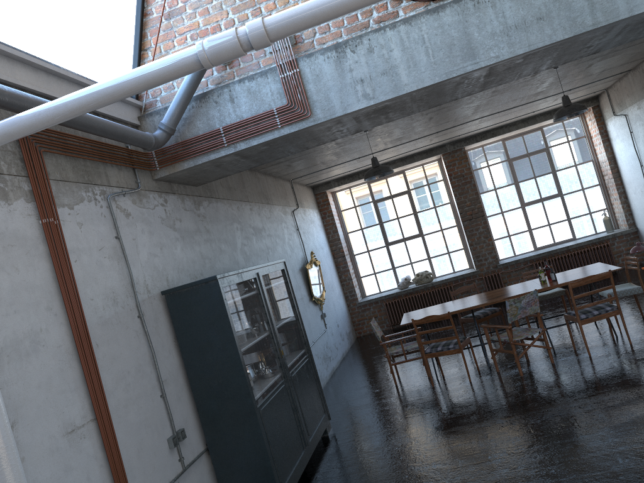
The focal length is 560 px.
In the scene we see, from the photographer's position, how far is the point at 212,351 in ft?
16.6

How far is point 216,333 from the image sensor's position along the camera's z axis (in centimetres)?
506

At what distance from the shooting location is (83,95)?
2293 mm

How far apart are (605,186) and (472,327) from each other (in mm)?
5309

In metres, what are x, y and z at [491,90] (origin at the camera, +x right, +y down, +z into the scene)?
(2.61, -2.32, 8.59)

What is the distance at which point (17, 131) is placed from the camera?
2.38 m

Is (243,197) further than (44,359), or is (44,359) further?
(243,197)

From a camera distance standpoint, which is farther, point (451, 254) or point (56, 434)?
point (451, 254)

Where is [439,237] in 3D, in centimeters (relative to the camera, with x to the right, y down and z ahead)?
(298, -10, 1409)

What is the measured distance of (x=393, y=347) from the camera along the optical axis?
29.2ft

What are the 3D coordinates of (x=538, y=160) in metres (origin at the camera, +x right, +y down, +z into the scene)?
(5.27, -1.97, 13.57)

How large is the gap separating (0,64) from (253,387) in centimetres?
333

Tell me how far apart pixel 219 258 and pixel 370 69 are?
294 cm

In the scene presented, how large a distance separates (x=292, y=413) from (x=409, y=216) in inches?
353

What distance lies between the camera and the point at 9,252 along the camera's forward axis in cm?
353

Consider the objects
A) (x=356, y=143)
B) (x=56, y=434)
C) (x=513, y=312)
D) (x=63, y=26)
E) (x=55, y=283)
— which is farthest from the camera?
(x=356, y=143)

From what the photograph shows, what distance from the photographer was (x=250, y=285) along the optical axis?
5.92 metres

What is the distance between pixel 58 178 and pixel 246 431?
105 inches

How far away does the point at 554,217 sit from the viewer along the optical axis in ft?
44.4

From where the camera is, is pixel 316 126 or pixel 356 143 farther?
pixel 356 143

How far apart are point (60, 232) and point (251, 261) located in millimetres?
4017

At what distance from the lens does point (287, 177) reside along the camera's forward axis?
11.2 meters

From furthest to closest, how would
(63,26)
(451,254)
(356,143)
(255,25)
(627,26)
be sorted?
(451,254) → (356,143) → (627,26) → (63,26) → (255,25)
